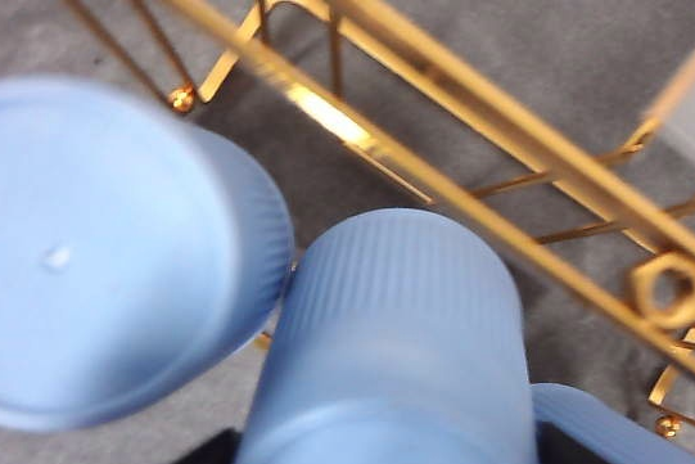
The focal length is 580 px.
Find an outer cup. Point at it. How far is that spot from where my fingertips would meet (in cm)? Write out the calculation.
Where the fingertips would meet: pixel (392, 445), depth ≈ 12.3 cm
Outer cup: pixel (130, 237), depth ≈ 9.1 cm
Ahead = object depth - fingertip depth = 9.1 - 12.3 = -3.2 cm
Right of the fingertips ≈ -4.1 cm
Down from the fingertips ≈ -4.1 cm
Straight-line distance = √(ahead² + right² + down²) = √((-3.2)² + (-4.1)² + (-4.1)²) = 6.6 cm
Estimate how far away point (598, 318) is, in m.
0.255
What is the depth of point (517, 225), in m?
0.249
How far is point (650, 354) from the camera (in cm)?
25.8
